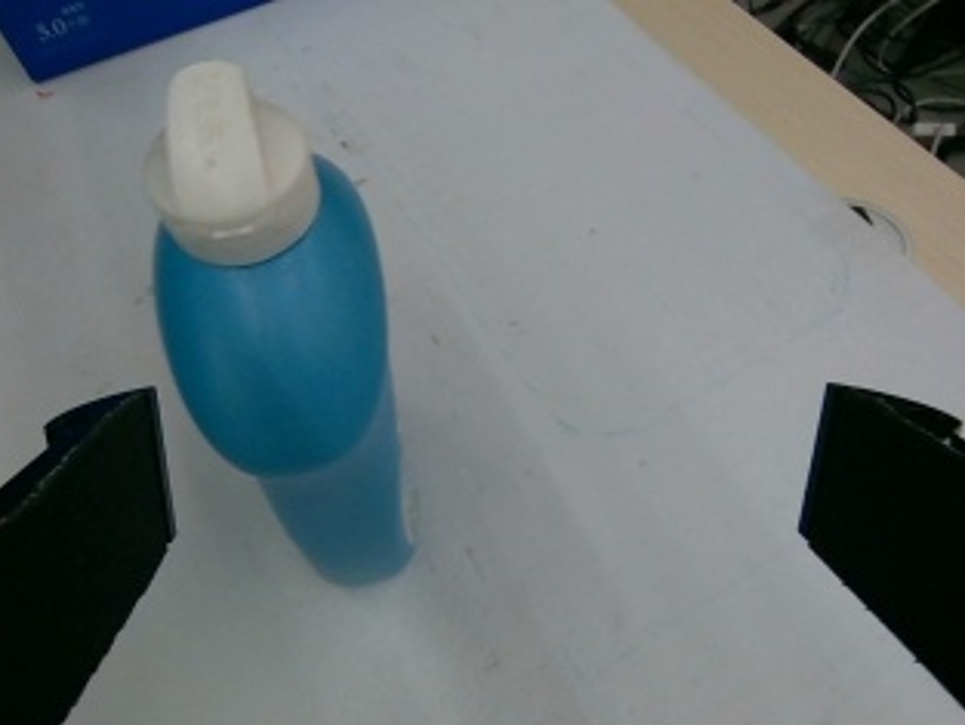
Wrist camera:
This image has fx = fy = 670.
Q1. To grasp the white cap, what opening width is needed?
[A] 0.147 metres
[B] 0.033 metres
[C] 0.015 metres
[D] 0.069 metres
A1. B

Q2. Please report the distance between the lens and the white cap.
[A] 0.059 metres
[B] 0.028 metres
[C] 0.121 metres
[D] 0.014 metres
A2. C

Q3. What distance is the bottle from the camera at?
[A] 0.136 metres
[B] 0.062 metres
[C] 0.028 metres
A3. A

